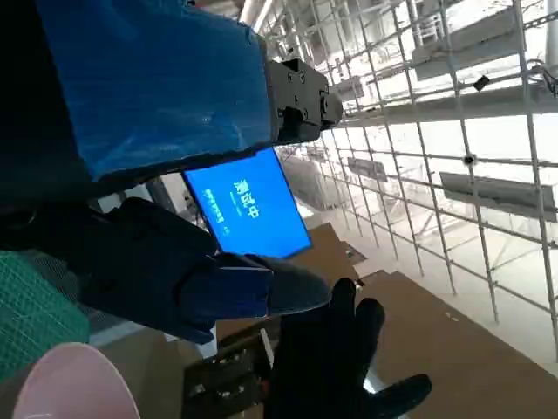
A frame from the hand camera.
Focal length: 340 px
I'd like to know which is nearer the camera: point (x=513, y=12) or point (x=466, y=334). Point (x=513, y=12)
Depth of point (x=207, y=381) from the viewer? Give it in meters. ~2.93 metres
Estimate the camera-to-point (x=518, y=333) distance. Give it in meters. ~2.73 metres
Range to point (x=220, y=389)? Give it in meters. ~2.79 metres
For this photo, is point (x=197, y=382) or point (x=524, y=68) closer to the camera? Point (x=524, y=68)
